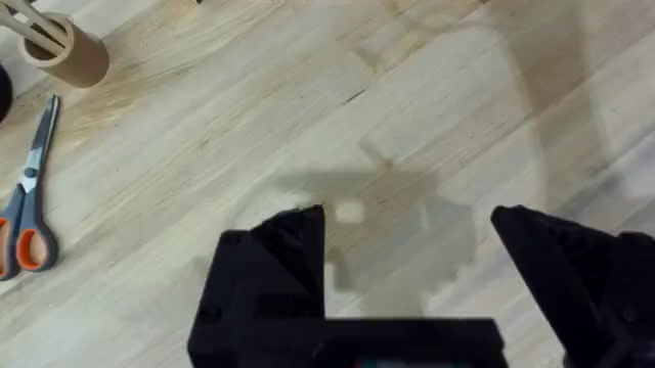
<question>How far is point [62, 34] to the wooden cup at [67, 51]?</question>
<answer>0.025 metres</answer>
<question>Is point [649, 151] more than 0.18 metres from where the picture was taken?</question>
<answer>Yes</answer>
<question>how far apart point [421, 159] and point [378, 273]</question>
<answer>0.133 metres</answer>
<question>The wooden cup at [67, 51] — depth?</question>
<answer>0.375 metres</answer>
<question>Based on this photo, what's the distance between point [163, 210] and point [34, 237]?</question>
<answer>0.142 metres</answer>
